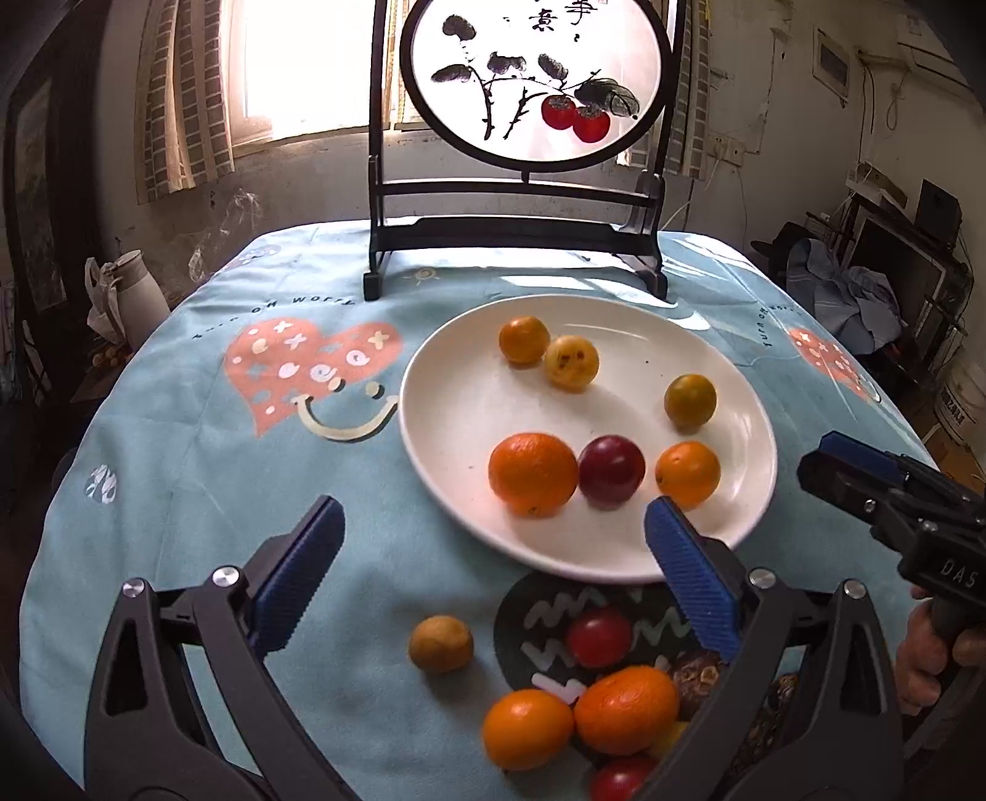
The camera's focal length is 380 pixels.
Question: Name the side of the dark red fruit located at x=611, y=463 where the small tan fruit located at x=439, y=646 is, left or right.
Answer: left

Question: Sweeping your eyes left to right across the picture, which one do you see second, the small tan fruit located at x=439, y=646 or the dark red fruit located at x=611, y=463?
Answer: the dark red fruit

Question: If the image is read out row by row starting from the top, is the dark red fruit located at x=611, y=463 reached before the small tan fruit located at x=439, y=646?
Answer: yes

